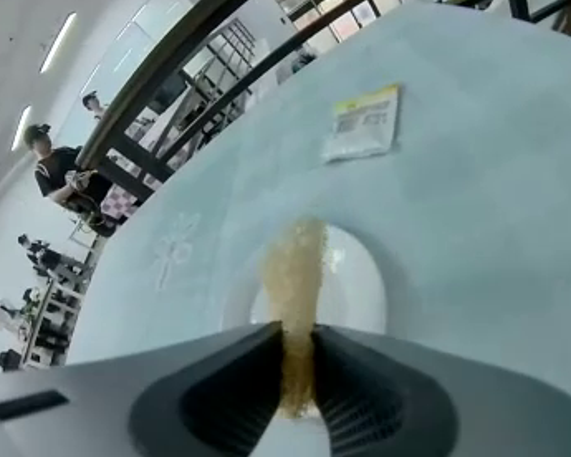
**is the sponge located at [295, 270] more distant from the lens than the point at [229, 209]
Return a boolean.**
False

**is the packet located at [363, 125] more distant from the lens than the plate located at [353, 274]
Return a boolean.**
True

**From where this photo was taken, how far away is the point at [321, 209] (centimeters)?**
23.5 centimeters

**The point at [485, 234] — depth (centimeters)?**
13.0 centimeters

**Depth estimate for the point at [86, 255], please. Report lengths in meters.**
4.558 meters

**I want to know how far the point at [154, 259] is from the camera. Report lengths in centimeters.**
44.8 centimeters

